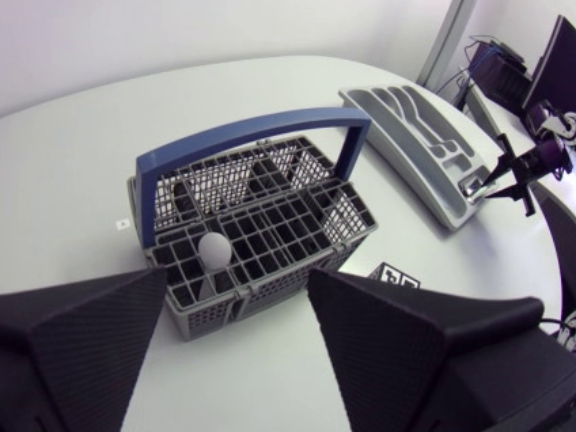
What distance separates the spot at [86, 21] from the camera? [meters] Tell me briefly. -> Maybe 0.405 metres.
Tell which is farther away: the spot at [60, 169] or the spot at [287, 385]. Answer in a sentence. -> That would be the spot at [60, 169].
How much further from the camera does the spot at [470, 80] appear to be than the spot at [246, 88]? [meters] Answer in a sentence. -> I'd say 0.547 metres.
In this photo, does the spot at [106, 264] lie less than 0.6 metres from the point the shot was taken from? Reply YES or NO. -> YES
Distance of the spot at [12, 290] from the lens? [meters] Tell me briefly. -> Roughly 0.262 metres.
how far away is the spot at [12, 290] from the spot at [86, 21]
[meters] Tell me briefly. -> approx 0.498 metres
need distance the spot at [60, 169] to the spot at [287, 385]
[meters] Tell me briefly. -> Estimated: 0.450 metres.
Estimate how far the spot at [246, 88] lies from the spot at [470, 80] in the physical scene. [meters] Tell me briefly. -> Close to 1.163 metres.
